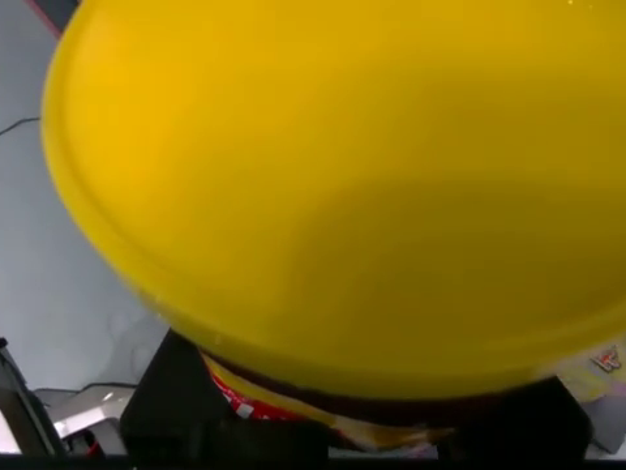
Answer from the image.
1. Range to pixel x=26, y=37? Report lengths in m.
1.55 metres.
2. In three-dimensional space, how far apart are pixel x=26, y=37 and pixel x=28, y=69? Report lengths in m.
0.16 metres.
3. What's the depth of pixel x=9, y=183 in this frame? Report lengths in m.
1.32 metres.
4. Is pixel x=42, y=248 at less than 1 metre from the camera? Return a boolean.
False
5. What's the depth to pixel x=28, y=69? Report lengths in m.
1.50 metres.
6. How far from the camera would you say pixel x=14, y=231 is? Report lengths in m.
1.28 metres.
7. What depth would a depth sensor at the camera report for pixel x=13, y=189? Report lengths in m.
1.32 metres.
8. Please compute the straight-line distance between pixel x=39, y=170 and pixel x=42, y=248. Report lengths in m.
0.28 metres.
